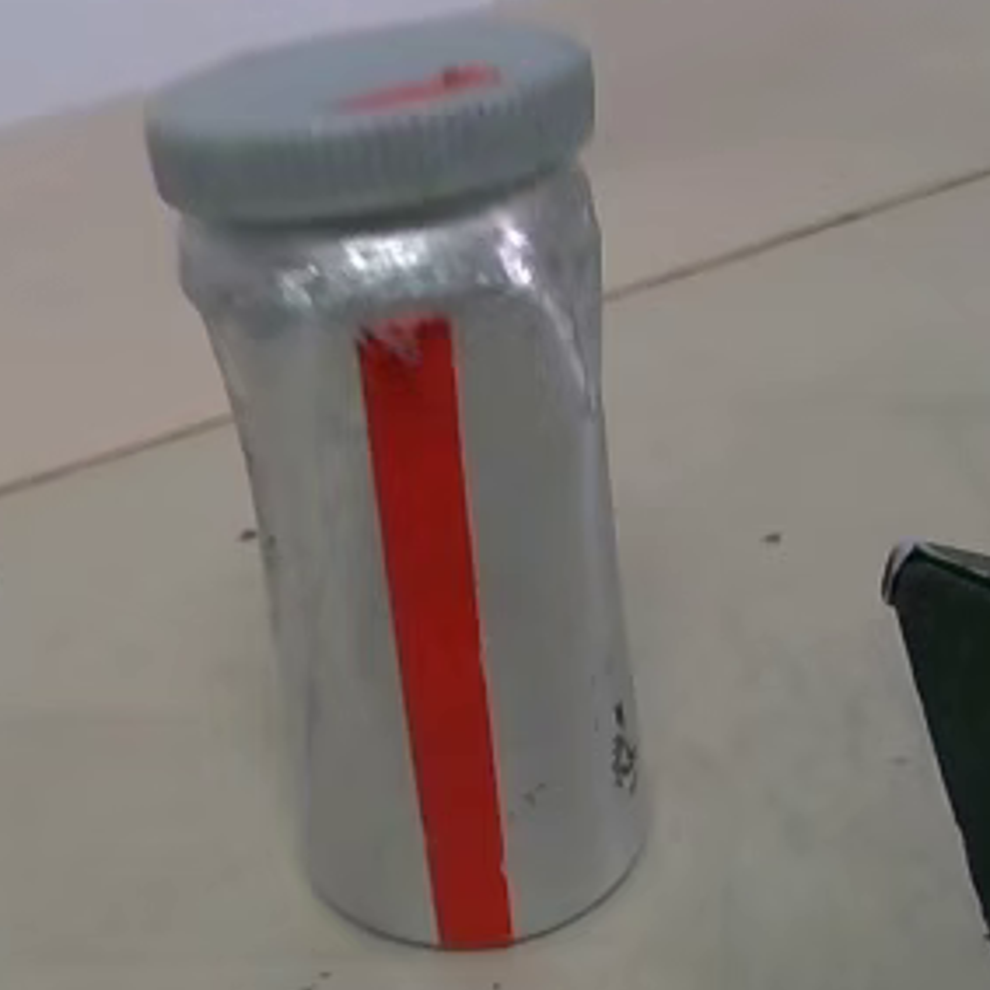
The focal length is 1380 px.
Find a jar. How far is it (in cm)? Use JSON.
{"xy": [428, 596], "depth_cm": 16.5}
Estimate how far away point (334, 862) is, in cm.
18.9
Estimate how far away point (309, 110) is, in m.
0.15
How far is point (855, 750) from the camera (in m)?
0.20
